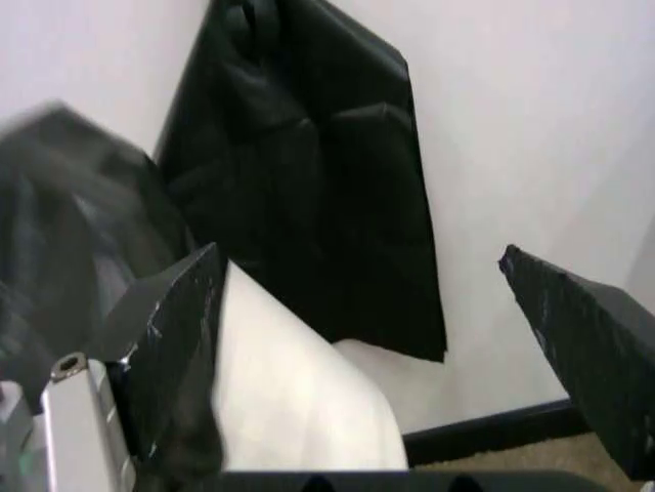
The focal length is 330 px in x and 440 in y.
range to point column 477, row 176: 0.392 m.
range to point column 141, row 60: 0.381 m.
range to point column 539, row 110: 0.363 m.
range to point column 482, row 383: 0.489 m.
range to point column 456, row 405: 0.506 m.
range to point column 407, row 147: 0.340 m.
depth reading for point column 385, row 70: 0.326 m.
